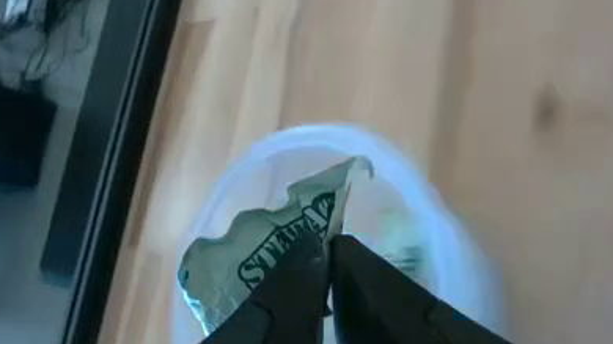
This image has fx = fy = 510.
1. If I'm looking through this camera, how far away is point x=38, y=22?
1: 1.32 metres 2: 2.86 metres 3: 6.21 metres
2
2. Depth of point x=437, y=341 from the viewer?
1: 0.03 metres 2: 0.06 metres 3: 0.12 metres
2
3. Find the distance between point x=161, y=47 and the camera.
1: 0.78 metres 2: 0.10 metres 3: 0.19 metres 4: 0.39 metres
4
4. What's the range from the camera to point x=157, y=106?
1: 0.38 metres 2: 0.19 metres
1
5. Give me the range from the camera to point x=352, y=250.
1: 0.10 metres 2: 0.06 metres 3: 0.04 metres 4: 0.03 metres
1
